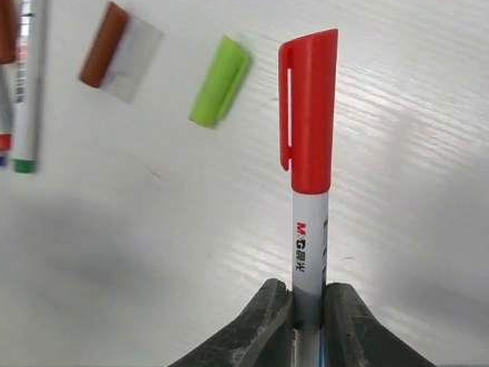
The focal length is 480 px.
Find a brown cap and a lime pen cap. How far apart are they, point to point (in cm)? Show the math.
Brown cap: pixel (113, 24), depth ≈ 23.0 cm
Lime pen cap: pixel (231, 63), depth ≈ 21.5 cm
Gap across the image ≈ 6.5 cm
Depth gap = 23.0 − 21.5 = 1.5 cm
Straight-line distance = √(gap across the image² + depth gap²) = √(6.5² + 1.5²) = 6.7 cm
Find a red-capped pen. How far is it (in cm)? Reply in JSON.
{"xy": [308, 52], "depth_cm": 11.5}
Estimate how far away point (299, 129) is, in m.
0.122
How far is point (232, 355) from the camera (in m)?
0.086
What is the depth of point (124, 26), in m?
0.233
